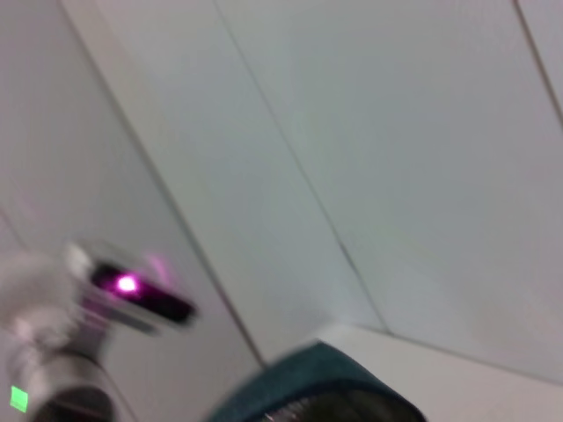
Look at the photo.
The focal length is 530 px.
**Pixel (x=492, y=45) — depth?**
That's 40.2 cm.

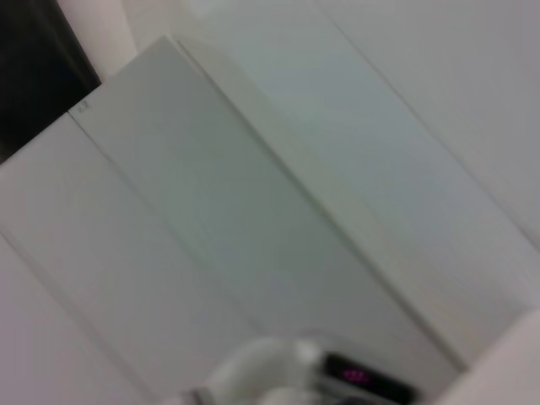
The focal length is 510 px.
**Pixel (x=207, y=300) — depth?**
That's 139.6 cm.

